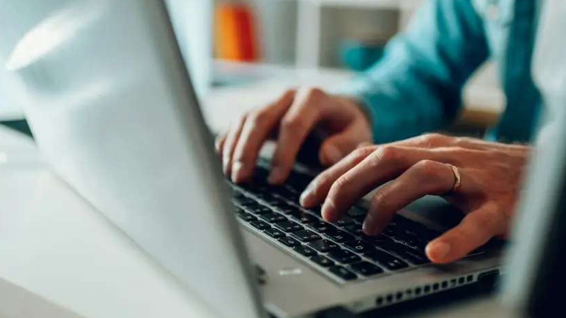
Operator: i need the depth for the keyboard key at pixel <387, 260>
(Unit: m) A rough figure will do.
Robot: 0.68m
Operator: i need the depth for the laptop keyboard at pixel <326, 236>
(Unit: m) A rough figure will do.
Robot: 0.71m
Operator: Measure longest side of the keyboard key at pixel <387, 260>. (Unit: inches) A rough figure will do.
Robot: 1in
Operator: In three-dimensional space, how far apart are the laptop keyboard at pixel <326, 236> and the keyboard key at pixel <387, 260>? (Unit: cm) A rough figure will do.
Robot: 5cm
